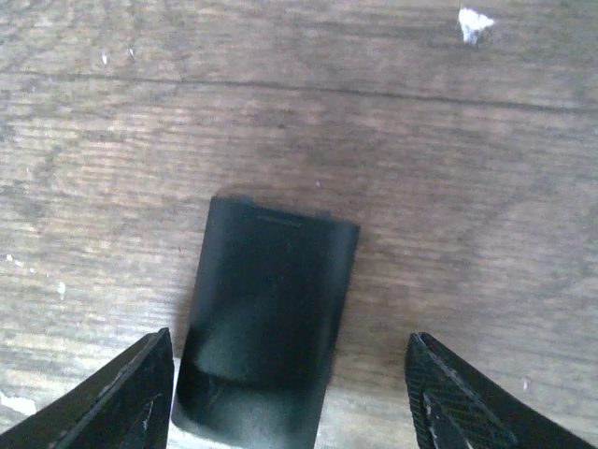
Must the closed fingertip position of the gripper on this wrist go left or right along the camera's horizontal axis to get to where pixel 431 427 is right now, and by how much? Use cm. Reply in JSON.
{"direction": "right", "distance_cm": 2.8}

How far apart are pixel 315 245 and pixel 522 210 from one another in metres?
0.053

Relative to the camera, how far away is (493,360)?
9.6 centimetres

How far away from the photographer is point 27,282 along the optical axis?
10.7cm

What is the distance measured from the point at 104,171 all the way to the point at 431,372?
98 mm

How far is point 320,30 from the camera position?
0.091m

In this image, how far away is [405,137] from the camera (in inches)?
3.61

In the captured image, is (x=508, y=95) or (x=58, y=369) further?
(x=58, y=369)

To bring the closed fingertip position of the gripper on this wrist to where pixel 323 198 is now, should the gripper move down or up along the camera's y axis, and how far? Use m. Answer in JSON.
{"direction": "up", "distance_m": 0.041}

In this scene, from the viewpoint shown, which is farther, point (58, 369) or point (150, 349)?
point (58, 369)

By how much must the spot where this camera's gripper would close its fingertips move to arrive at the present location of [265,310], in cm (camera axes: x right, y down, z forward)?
(-0.9, -1.4, -0.6)

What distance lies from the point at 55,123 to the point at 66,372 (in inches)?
2.88

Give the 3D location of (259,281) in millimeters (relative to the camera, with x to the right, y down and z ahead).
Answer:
(-9, 14, 89)

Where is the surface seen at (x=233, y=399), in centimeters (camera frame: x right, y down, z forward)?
(-1.6, 4.4, 9.0)

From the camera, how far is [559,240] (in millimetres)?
91

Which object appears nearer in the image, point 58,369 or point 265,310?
point 265,310

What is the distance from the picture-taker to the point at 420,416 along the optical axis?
85mm

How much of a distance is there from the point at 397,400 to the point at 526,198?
6.3 centimetres

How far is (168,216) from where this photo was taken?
10.0cm

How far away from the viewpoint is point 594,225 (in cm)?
8.9

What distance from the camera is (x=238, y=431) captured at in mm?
91

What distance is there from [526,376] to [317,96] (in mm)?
91

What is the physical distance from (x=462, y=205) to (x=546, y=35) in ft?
0.145

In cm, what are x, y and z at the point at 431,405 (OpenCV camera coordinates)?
(3.0, 4.0, 8.0)

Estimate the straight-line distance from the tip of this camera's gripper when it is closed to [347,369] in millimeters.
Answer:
14
